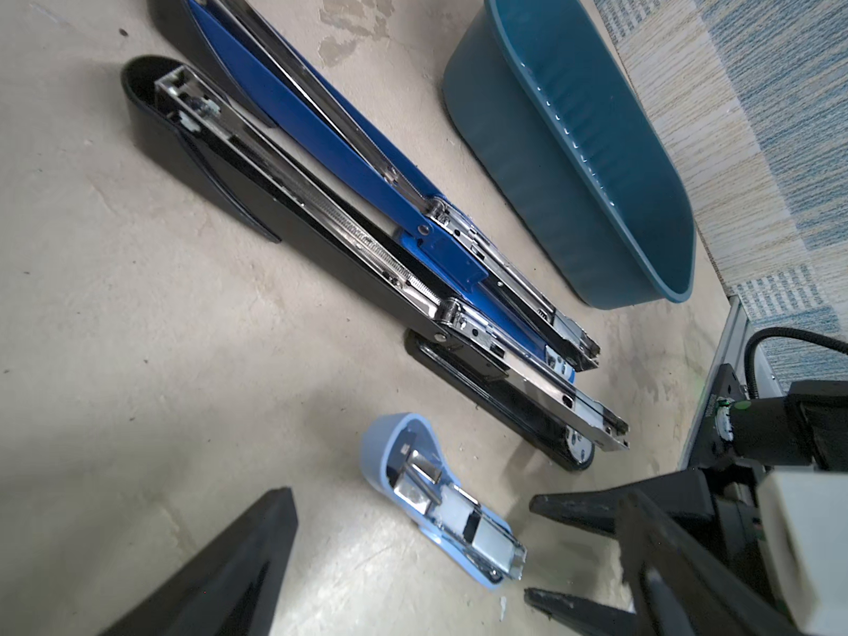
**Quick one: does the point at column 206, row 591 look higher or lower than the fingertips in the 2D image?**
Lower

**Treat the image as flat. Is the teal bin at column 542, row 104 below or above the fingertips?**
Above

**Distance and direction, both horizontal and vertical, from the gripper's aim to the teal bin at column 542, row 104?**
Right by 0.053 meters, up by 0.093 meters

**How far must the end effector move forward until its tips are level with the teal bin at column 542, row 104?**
Roughly 0.166 meters

